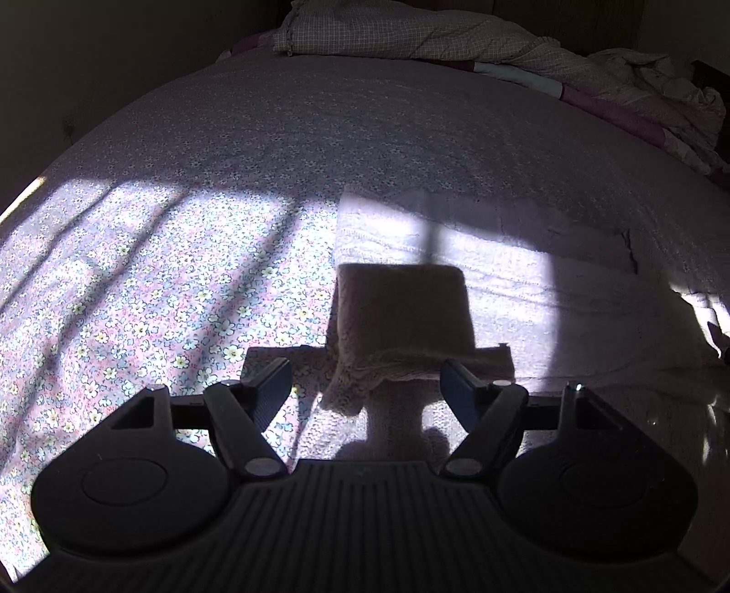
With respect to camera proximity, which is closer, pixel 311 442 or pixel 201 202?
pixel 311 442

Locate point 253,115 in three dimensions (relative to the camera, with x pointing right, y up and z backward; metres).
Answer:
(-0.163, 0.252, -0.436)

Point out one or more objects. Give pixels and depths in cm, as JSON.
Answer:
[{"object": "floral bed sheet", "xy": [136, 297], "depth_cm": 21.4}, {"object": "pink knit garment", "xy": [456, 255], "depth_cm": 26.5}]

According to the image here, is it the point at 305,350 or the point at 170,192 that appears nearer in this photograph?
the point at 305,350

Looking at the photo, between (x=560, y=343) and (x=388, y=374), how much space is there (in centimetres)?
13.7

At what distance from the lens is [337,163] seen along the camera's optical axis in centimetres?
35.2

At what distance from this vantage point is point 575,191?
38.5 cm

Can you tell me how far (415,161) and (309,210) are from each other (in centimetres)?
15.4

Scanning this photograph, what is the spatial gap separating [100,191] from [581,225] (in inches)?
22.06

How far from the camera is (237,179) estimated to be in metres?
0.319

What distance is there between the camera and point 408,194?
305mm

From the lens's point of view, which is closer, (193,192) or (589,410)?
(589,410)

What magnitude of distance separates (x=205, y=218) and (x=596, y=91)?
118.3 cm

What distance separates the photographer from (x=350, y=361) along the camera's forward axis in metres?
0.179

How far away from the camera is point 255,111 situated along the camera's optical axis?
1.461 feet

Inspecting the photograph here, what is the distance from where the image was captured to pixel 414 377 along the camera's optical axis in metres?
0.180

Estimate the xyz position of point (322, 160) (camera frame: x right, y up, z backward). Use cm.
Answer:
(-4.7, 14.0, -35.5)

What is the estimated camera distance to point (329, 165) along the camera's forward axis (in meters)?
0.349
